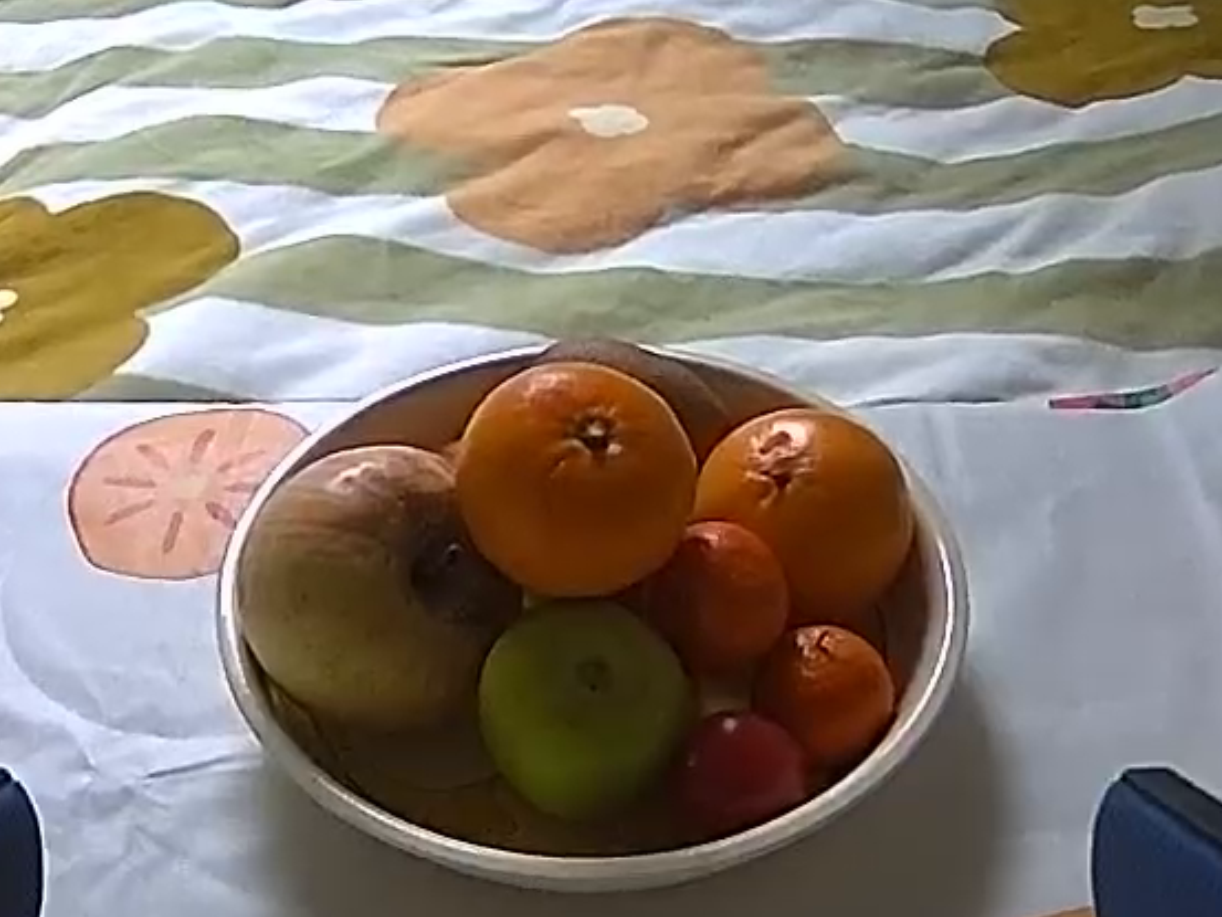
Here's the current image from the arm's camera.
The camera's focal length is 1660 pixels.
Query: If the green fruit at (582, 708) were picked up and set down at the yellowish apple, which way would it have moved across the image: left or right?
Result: left
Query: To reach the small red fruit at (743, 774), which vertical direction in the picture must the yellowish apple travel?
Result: down
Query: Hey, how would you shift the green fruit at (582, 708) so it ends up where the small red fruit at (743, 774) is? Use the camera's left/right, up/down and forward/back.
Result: right 39 mm, down 17 mm, back 0 mm
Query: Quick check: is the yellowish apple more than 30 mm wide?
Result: yep
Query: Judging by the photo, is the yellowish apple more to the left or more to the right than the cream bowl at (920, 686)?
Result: left
